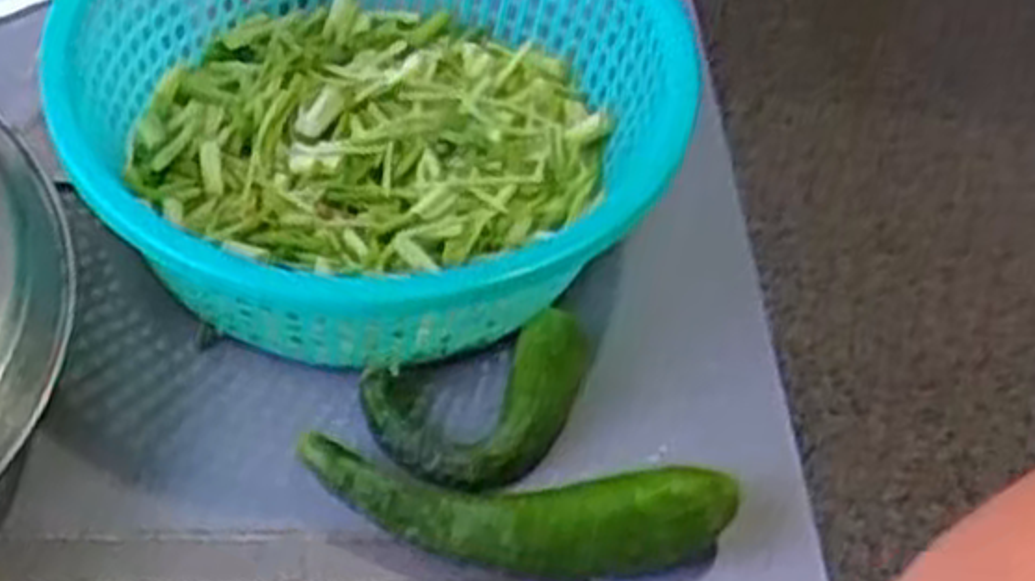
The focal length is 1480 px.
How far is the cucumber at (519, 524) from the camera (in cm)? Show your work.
Edge pixels: (300, 461), (741, 501)
True size ~ 17.6 cm
Size in the image = sqrt((741 - 300)**2 + (501 - 461)**2) = 443 px
Depth = focal length * true size / size in the image = 1480 * 17.6 / 443 = 58.8 cm
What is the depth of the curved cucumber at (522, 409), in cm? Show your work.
Edge pixels: (367, 425), (591, 345)
True size ~ 10.0 cm
Size in the image = sqrt((591 - 367)**2 + (425 - 345)**2) = 238 px
Depth = focal length * true size / size in the image = 1480 * 10.0 / 238 = 62.2 cm
